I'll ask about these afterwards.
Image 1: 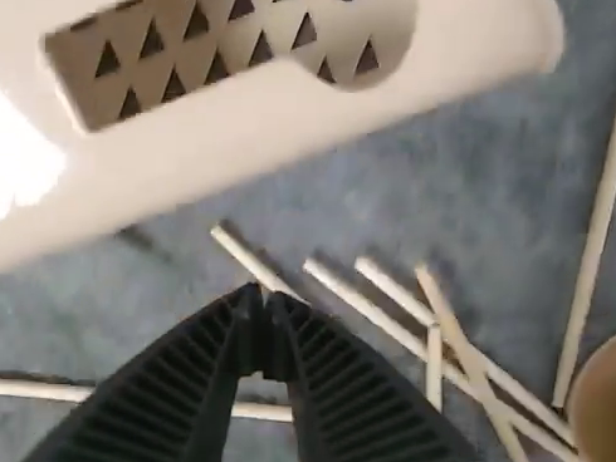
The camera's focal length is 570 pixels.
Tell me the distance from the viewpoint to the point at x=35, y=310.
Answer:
8.6 in
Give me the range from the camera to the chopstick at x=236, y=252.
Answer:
8.4 in
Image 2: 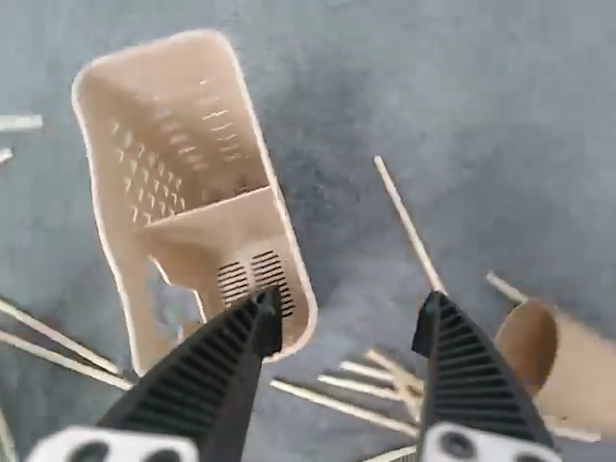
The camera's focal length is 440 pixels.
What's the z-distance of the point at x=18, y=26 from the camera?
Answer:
15.9 in
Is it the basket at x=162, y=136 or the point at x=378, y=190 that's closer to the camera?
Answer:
the basket at x=162, y=136
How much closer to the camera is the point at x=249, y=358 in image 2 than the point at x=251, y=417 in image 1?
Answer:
5.3 in
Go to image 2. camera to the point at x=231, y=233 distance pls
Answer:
11.3 in
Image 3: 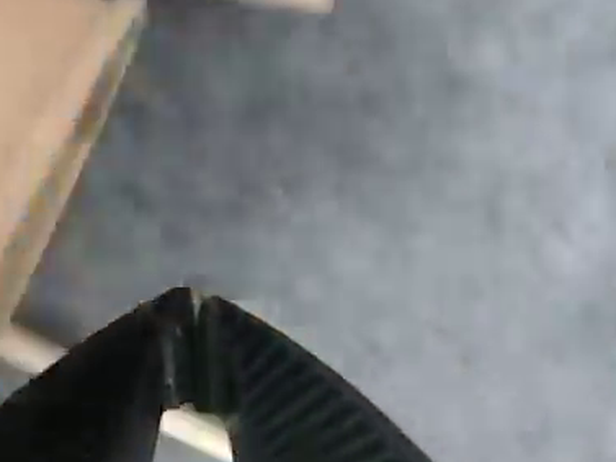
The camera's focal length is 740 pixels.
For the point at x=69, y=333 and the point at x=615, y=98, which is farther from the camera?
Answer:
the point at x=615, y=98
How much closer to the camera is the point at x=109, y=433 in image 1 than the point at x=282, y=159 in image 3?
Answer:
2.5 in
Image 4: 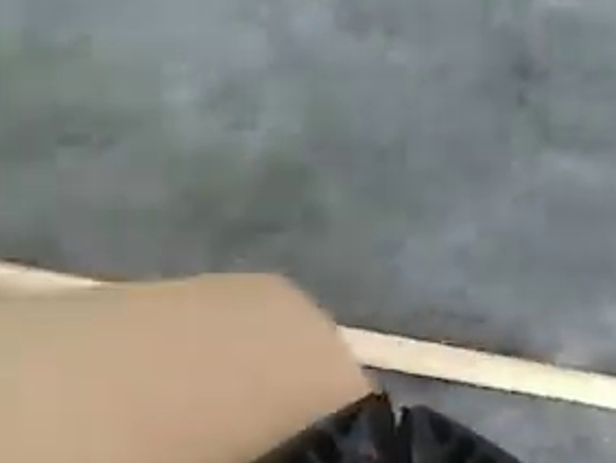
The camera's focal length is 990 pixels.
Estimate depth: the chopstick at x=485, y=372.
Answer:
6.3 in
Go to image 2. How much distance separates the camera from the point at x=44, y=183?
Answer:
14.7 in
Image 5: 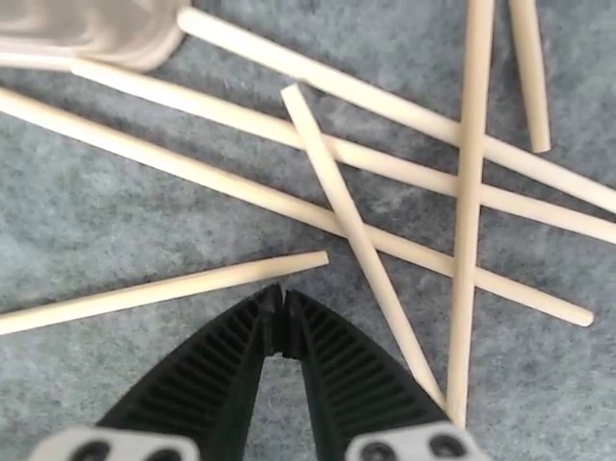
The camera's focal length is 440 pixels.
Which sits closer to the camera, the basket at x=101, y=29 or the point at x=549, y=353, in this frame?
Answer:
the basket at x=101, y=29
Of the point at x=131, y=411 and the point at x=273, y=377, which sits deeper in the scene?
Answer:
the point at x=273, y=377
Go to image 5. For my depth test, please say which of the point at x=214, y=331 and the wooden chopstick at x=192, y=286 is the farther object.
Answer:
the wooden chopstick at x=192, y=286
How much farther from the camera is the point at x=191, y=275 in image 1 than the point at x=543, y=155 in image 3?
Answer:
2.0 in
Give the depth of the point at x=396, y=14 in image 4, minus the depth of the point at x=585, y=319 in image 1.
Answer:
-3.1 in
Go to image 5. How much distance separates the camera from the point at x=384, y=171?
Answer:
5.0 in
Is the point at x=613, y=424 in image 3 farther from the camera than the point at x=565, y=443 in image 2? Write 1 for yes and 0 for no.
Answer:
0
